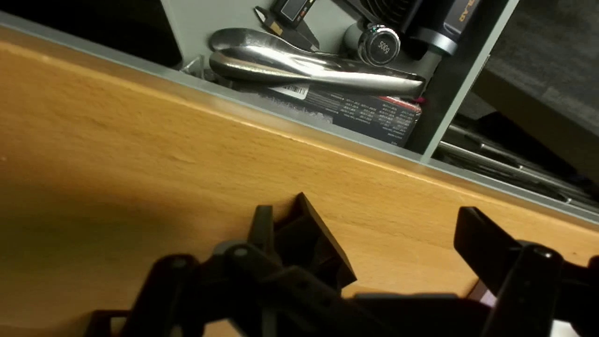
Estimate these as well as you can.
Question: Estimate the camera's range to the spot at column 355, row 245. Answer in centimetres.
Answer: 29.3

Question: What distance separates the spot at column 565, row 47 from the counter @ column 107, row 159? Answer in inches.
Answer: 63.7

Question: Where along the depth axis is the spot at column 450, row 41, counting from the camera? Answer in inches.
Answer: 12.8

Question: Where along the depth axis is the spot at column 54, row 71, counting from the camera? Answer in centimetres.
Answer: 19.4

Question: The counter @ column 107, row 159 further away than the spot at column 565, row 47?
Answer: No

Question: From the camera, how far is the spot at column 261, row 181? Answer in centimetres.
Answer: 24.9

